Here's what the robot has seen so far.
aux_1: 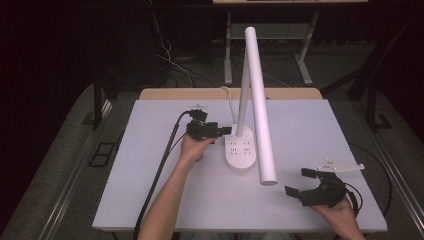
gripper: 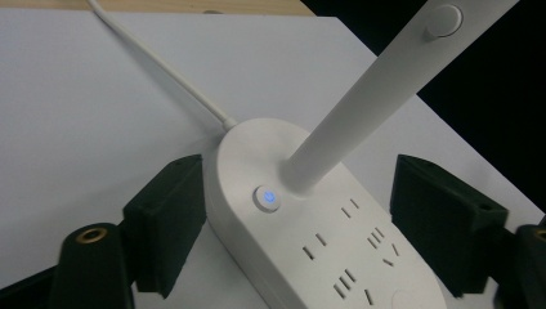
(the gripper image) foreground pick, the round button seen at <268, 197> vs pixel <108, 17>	the round button seen at <268, 197>
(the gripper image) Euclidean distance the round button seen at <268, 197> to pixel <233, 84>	13.6 centimetres
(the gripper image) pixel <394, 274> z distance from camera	16.7 centimetres
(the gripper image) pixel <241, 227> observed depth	14.3 centimetres
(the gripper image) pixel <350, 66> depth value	40.2 centimetres
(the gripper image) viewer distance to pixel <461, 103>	53.2 centimetres
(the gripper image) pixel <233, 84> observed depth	25.3 centimetres
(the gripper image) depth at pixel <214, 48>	27.3 centimetres
